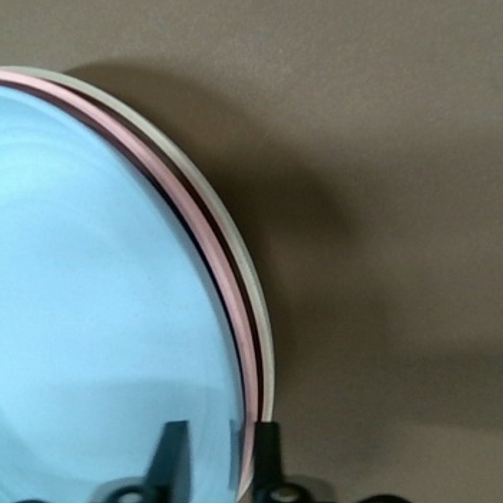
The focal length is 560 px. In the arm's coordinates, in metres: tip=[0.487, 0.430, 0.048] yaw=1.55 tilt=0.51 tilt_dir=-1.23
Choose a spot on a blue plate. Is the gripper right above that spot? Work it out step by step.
Blue plate: at (37, 321)
Spot straight below the gripper: (230, 440)
Offset right in the image ≈ -0.102 m
Offset up in the image ≈ 0.012 m
Image right, in the arm's axes = (cos(yaw), sin(yaw)) = (cos(1.55), sin(1.55)) = (0.021, 1.000)
Image up, in the arm's axes = (-sin(yaw), cos(yaw)) = (-1.000, 0.021)
Move = offset right · image right + offset up · image up = -0.102 · (0.021, 1.000) + 0.012 · (-1.000, 0.021) = (-0.014, -0.102) m
Target = tip + move = (0.487, 0.430) + (-0.014, -0.102) = (0.473, 0.328) m
Distance to move = √((-0.014)² + (-0.102)²) = 0.103 m
Lined up (within 0.02 m)? 0.103 ≥ 0.02, so no
